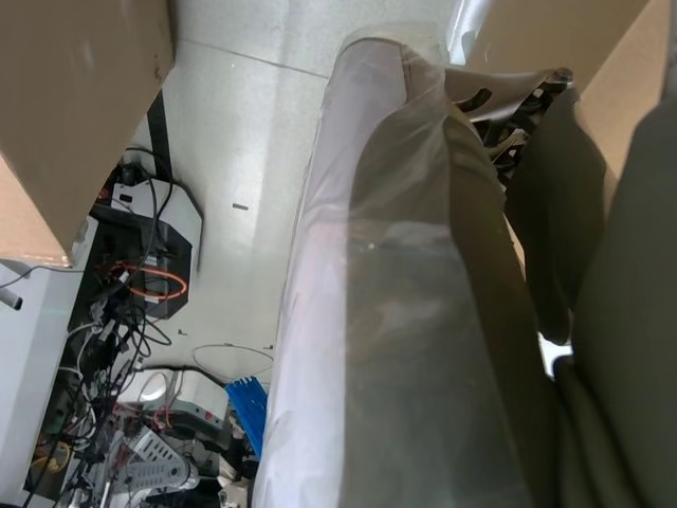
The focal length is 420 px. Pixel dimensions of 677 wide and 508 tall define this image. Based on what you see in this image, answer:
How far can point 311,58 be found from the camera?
0.678 metres

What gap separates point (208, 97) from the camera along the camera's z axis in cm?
76.3

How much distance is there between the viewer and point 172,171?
3.108ft

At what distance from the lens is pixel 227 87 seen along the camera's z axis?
742 millimetres

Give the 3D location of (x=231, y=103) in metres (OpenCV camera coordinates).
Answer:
(-0.204, -0.279, 0.770)

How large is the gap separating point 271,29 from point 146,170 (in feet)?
1.498

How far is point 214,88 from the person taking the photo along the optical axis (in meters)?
0.745

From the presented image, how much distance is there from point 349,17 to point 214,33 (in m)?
0.219

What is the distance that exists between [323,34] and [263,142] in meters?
0.259

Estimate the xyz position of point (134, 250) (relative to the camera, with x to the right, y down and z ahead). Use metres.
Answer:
(-0.449, -0.008, 0.901)

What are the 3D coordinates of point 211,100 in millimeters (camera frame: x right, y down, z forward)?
(-241, -285, 767)

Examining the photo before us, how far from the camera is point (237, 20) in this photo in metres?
0.640

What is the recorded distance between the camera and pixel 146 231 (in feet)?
2.910

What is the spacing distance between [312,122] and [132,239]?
463 mm

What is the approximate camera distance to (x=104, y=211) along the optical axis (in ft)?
2.751

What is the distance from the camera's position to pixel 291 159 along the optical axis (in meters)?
0.868
